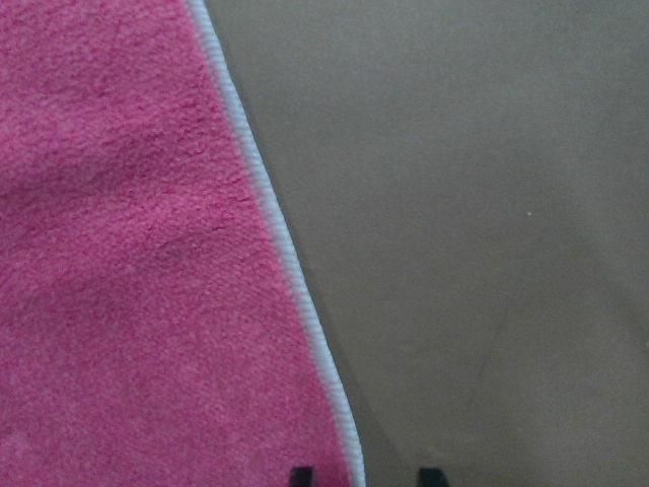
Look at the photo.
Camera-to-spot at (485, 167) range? 15.6 centimeters.
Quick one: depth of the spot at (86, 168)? Looks like 16.2 centimeters.
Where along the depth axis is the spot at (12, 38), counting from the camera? Maybe 16.4 centimeters.
